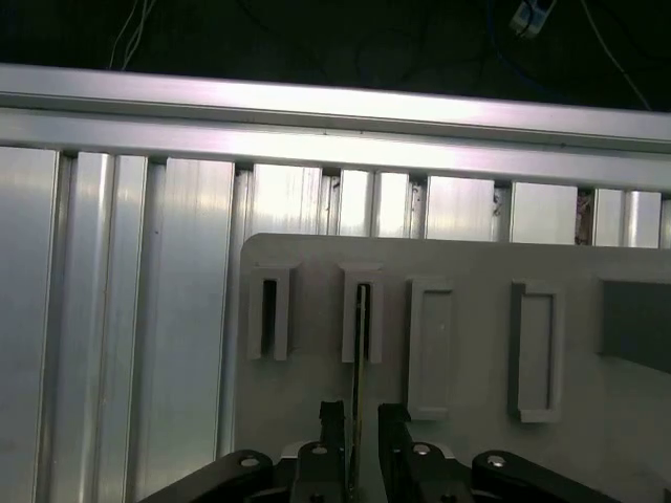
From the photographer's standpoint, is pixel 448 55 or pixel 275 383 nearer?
pixel 275 383

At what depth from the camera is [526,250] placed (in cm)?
18.4

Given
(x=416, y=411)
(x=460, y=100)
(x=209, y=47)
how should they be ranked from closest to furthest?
(x=416, y=411), (x=460, y=100), (x=209, y=47)

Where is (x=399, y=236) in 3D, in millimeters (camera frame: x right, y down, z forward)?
(30, -10, 189)

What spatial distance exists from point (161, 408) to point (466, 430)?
0.448 ft

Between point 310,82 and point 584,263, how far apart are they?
3.180ft

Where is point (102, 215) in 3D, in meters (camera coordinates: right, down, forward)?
(-0.106, -0.019, 0.188)

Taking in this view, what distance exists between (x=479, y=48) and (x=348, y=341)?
110.2cm

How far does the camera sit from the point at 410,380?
17.2 centimetres

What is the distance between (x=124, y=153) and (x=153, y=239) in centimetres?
4.1

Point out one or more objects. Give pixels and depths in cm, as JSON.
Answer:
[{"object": "grey holder plate", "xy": [472, 263], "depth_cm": 18.3}]

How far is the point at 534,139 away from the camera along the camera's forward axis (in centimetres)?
19.2

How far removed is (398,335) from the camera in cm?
18.1

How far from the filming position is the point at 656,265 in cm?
18.6

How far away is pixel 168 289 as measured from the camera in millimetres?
188

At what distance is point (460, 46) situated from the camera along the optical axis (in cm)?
103.9

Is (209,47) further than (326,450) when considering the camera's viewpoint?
Yes

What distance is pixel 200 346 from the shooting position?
0.188 metres
